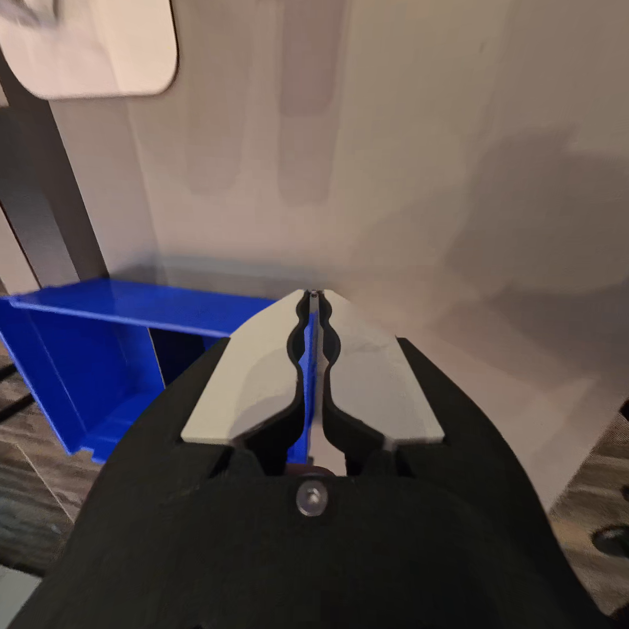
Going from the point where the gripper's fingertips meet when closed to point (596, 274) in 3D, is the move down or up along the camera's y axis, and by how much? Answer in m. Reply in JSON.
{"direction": "up", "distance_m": 0.023}

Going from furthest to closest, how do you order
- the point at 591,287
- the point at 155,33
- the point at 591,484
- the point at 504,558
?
the point at 591,484, the point at 591,287, the point at 155,33, the point at 504,558

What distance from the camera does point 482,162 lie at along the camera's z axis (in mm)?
204

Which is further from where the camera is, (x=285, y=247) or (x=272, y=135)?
(x=285, y=247)

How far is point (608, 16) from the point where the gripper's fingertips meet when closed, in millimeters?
249

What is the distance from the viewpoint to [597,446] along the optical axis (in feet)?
3.764

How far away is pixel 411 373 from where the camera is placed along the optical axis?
0.263ft

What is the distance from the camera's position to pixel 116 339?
0.364 metres

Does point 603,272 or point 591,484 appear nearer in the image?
point 603,272

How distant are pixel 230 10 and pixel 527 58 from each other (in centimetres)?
21.1

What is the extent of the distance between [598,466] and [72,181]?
6.482ft

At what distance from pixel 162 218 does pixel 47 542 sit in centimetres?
520.2

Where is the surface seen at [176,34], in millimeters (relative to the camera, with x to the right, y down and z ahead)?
(-108, -219, 207)

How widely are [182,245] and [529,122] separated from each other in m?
0.319

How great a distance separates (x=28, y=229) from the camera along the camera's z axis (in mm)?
318

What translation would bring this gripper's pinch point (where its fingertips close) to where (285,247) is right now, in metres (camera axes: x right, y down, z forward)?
(-0.029, -0.057, 0.123)

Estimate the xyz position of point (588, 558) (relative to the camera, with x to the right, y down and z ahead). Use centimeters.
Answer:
(152.0, 135.2, 146.5)

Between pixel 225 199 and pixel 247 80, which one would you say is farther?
pixel 225 199

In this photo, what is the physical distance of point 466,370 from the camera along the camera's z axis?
285mm

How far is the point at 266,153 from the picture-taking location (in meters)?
0.231

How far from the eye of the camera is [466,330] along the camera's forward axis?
10.44 inches

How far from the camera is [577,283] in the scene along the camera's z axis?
0.227 m

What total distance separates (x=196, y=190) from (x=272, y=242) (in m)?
0.088

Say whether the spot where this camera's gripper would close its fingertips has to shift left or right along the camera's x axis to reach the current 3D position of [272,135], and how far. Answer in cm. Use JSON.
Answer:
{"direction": "left", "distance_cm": 3.6}

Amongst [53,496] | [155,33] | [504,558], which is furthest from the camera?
[53,496]

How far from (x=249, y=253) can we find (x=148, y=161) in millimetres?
125

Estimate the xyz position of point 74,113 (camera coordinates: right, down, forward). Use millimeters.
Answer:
(-225, -189, 248)
